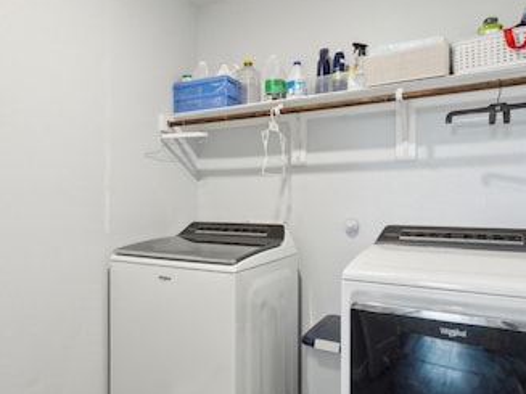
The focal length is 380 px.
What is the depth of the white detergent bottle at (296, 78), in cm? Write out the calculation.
Opposite edges: (295, 60), (297, 96)
Actual size ≈ 18.3 cm
Size in pixels = √((297 − 295)² + (96 − 60)²) = 36 px
Distance = focal length × actual size / size in pixels = 380 × 18.3 / 36 = 193.2 cm
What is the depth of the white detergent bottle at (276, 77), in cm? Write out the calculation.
Opposite edges: (272, 55), (274, 100)
Actual size ≈ 23.1 cm
Size in pixels = √((274 − 272)² + (100 − 55)²) = 45 px
Distance = focal length × actual size / size in pixels = 380 × 23.1 / 45 = 195.1 cm
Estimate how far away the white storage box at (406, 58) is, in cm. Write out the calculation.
Opposite edges: (362, 68), (450, 54)
Actual size ≈ 37.1 cm
Size in pixels = √((450 − 362)² + (68 − 54)²) = 89 px
Distance = focal length × actual size / size in pixels = 380 × 37.1 / 89 = 158.4 cm
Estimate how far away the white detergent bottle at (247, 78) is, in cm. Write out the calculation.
Opposite edges: (245, 59), (253, 103)
Actual size ≈ 25.4 cm
Size in pixels = √((253 − 245)² + (103 − 59)²) = 45 px
Distance = focal length × actual size / size in pixels = 380 × 25.4 / 45 = 214.5 cm
